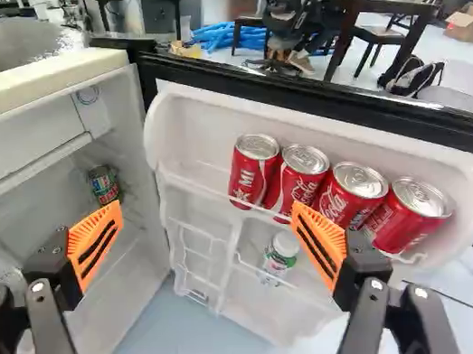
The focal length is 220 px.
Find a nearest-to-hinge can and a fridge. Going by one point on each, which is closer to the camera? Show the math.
Nearest-to-hinge can: pixel (253, 172), depth ≈ 26.2 cm
Fridge: pixel (8, 138), depth ≈ 29.1 cm
Compare the depths: 26.2 < 29.1
Closer to the camera: nearest-to-hinge can
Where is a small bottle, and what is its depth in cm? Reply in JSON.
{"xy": [279, 253], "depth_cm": 35.0}
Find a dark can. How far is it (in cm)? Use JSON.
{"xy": [104, 183], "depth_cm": 50.4}
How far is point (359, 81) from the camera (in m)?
2.329
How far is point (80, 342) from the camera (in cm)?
58.0
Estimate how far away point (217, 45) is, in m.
3.072
